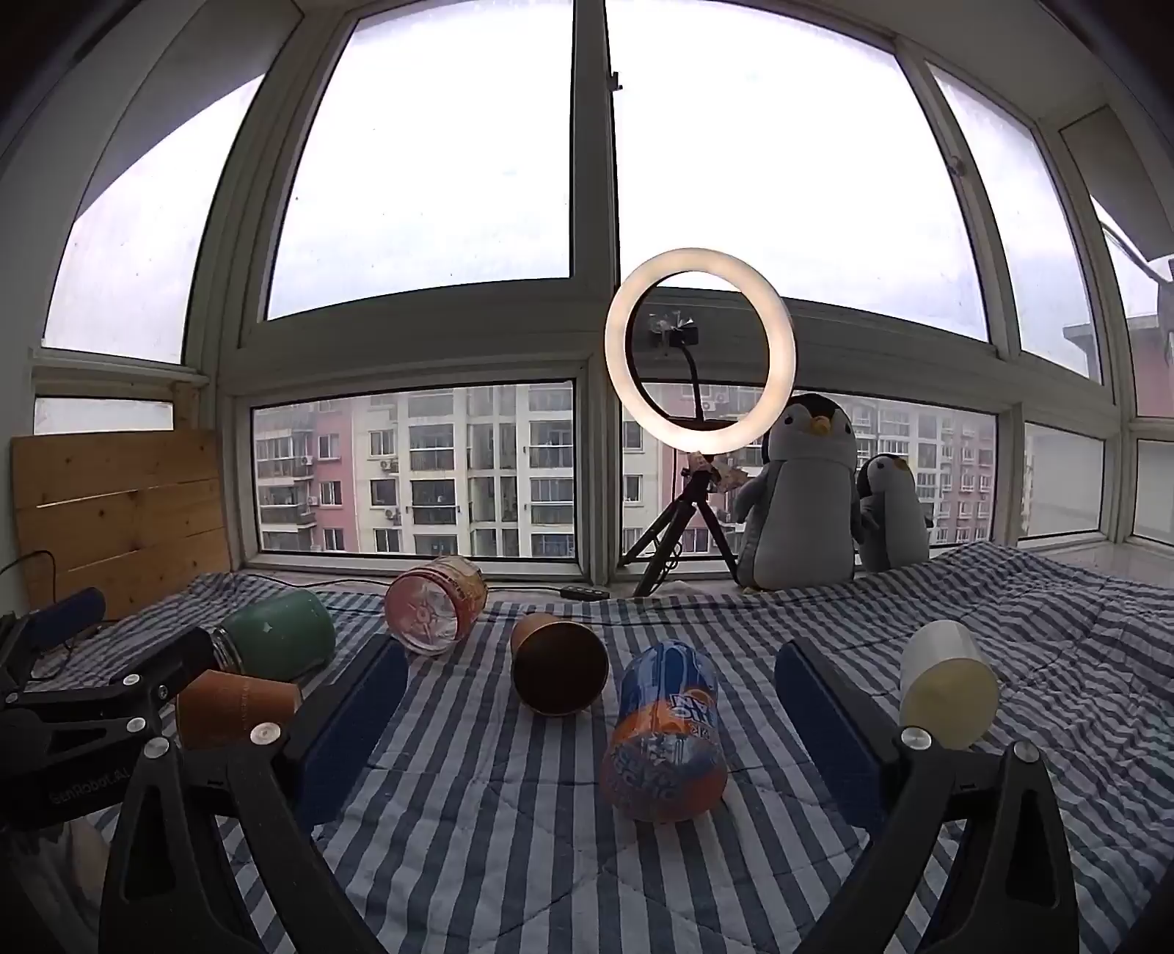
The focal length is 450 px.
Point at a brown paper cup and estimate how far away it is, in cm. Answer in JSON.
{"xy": [560, 657], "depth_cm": 33.4}
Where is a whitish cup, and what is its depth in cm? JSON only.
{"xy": [947, 680], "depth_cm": 20.3}
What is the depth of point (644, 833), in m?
0.191
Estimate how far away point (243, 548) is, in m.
0.683
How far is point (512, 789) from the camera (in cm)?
22.7
